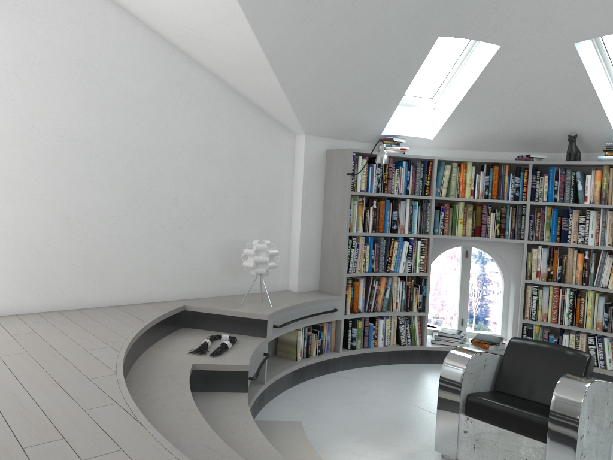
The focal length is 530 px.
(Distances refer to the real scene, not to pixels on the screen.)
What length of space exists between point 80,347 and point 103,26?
2.29m

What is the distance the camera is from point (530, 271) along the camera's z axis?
514 centimetres

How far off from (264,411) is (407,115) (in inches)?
123

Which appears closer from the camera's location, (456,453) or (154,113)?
(456,453)

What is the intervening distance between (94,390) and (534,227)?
447 cm

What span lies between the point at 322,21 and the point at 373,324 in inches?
114

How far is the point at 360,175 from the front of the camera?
4.94 metres

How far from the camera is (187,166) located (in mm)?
4306

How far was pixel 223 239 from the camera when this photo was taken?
4.56 metres

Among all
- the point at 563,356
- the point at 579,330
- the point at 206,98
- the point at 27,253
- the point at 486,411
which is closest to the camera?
the point at 486,411

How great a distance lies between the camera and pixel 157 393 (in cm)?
276

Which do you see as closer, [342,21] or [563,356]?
[563,356]

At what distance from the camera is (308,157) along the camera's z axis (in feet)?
16.3

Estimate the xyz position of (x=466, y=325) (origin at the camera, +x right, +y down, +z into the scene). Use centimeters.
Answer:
(251, 175, 833)

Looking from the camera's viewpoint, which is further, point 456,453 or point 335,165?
point 335,165

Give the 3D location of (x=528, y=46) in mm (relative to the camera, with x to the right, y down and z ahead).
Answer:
(1825, -1375, 4355)

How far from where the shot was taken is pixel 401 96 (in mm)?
4804

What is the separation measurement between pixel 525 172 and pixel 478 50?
4.30 ft

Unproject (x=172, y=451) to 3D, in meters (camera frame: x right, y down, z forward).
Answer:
(-0.45, 0.80, 1.79)

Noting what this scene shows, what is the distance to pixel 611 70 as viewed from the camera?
182 inches

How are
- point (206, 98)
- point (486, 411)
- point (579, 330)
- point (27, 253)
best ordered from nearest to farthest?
1. point (486, 411)
2. point (27, 253)
3. point (206, 98)
4. point (579, 330)

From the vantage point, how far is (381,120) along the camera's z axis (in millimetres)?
5075

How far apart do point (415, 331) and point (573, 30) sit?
301cm
